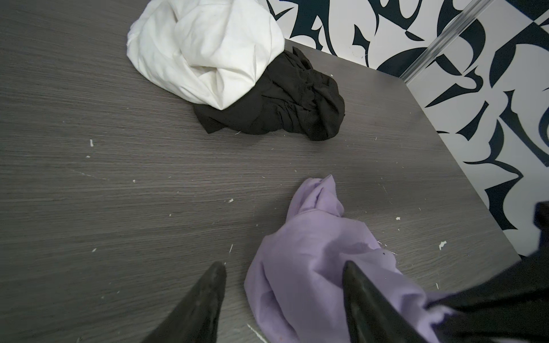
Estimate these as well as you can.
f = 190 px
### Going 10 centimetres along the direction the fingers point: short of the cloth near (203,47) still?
Yes.

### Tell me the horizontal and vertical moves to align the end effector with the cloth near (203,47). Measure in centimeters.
10.5 to the left, then 10.5 up

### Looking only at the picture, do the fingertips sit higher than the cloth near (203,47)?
No.

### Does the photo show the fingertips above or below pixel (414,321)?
Above.

